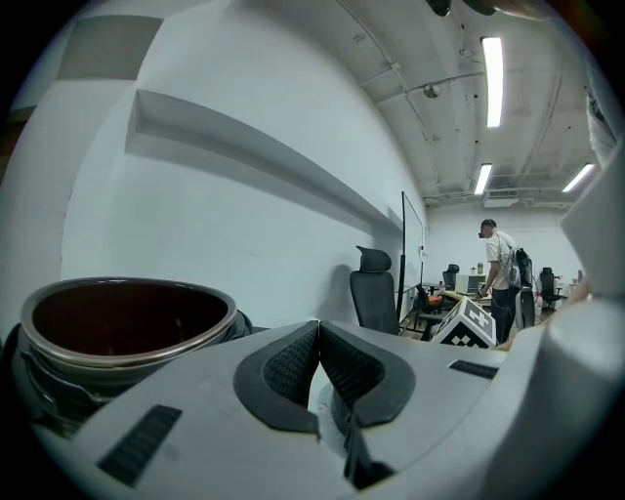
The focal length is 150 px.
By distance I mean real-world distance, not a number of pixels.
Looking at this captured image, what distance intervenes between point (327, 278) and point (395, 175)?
1573 millimetres

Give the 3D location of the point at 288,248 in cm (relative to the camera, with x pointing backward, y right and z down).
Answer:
(-70.2, -12.8, -0.4)

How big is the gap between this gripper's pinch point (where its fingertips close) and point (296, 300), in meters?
0.67

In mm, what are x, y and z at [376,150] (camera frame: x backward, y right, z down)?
(-1154, 564, -909)

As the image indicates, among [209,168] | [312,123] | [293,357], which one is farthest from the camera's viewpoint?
[312,123]

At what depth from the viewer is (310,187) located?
0.79 m

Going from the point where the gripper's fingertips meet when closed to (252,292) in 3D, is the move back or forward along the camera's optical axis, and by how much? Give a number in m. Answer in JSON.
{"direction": "forward", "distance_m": 0.464}

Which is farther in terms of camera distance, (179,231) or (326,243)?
(326,243)

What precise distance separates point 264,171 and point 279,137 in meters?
0.17

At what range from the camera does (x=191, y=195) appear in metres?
0.41

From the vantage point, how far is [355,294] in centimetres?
72.0

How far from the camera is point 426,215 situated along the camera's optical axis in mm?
3902

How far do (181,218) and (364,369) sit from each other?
603mm

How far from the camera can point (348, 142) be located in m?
0.81

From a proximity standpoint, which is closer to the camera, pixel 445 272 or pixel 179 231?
pixel 179 231

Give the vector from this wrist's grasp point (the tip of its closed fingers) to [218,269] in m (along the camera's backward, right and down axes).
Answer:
(-0.374, -0.364, 0.019)

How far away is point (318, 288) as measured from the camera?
2.776ft

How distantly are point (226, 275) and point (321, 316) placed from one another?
0.61m

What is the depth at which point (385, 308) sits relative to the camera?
862 mm

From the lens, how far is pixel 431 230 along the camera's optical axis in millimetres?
3953

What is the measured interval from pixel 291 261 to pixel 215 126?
644mm

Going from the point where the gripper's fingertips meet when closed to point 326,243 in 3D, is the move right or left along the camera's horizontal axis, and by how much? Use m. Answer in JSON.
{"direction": "right", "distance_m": 0.062}

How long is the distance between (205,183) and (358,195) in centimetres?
81.9

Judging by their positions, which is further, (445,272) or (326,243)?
(445,272)

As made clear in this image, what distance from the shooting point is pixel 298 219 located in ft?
2.43

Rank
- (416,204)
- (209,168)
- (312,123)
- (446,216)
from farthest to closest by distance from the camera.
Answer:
(446,216) > (416,204) > (312,123) > (209,168)

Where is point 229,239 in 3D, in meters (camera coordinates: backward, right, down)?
(-0.514, -0.323, -0.037)
